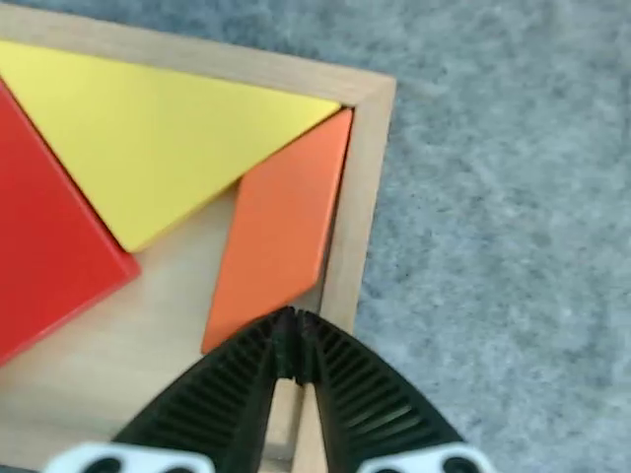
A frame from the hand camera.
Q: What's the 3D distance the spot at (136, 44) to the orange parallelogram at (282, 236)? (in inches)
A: 2.5
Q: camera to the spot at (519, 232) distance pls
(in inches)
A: 5.1
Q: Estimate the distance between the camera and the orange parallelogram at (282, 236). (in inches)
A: 4.6
